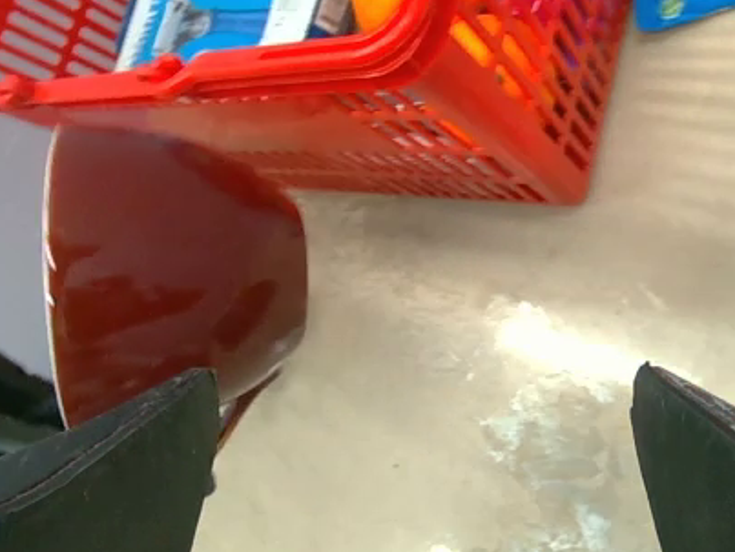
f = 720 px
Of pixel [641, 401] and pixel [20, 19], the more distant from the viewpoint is pixel [20, 19].
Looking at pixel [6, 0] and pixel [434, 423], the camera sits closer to pixel [434, 423].
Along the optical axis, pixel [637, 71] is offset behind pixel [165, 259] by 229 mm.
